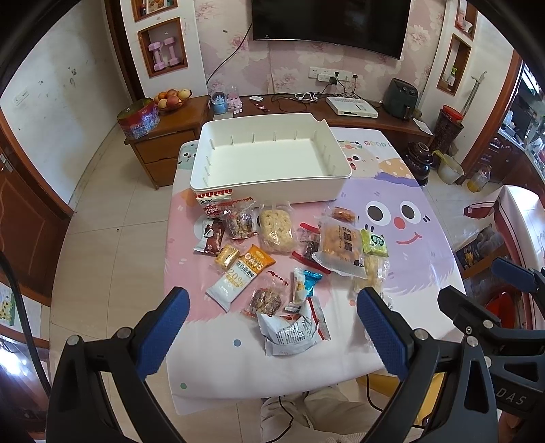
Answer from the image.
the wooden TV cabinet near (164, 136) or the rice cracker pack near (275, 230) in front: rice cracker pack
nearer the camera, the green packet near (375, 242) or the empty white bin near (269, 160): green packet
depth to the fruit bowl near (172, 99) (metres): 0.95
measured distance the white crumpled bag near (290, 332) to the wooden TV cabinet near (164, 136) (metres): 1.16
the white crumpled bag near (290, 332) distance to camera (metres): 0.26
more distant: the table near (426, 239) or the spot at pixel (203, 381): table near (426, 239)
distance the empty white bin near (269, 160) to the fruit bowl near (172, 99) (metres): 0.94
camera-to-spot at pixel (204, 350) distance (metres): 0.30
